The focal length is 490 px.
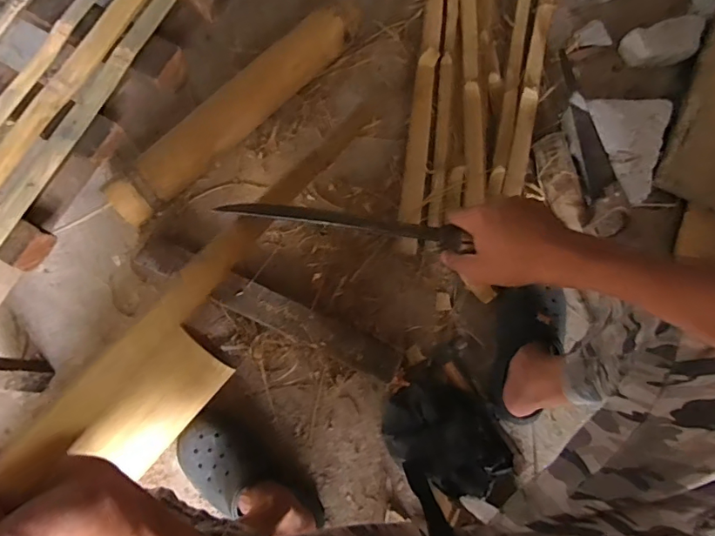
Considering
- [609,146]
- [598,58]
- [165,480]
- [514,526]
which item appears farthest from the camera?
[598,58]

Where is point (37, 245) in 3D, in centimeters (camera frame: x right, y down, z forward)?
(-40.6, -2.8, 60.8)

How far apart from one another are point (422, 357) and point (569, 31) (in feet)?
2.489

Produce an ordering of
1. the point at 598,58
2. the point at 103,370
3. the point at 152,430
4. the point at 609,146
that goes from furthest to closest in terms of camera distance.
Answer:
1. the point at 598,58
2. the point at 609,146
3. the point at 152,430
4. the point at 103,370

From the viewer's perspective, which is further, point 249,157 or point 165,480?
point 249,157

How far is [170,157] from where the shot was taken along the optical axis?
87.1cm

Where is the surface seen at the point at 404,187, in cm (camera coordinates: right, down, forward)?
(8.9, -15.3, 93.1)

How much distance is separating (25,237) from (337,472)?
589mm

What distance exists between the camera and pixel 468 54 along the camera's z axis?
98.3cm

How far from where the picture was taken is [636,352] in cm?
57.6

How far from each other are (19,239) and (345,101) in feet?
2.069

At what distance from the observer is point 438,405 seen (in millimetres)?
822

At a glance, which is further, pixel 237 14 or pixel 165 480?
pixel 237 14

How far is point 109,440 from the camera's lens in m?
0.681

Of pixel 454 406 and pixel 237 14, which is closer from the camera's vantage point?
pixel 454 406

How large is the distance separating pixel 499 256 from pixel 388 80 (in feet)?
2.322

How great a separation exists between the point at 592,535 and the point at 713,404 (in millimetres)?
170

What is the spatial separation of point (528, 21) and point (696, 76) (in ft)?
1.134

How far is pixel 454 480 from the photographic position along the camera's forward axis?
2.423 feet

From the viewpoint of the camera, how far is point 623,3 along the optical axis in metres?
1.210

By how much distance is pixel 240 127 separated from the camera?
0.907 metres

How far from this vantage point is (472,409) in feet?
2.739

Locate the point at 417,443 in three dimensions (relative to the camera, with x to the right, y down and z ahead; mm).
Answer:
(96, 282, 786)
